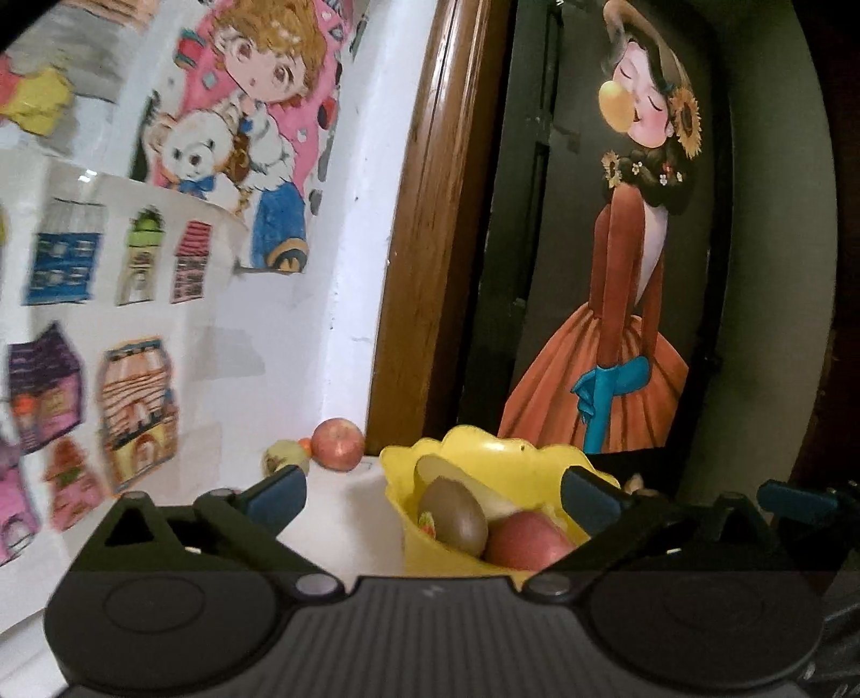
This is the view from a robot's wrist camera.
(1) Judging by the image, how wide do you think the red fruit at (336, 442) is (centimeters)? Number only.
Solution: 6.7
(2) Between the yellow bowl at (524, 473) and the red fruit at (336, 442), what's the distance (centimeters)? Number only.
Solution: 22.3
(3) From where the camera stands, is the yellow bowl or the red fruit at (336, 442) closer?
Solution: yellow bowl
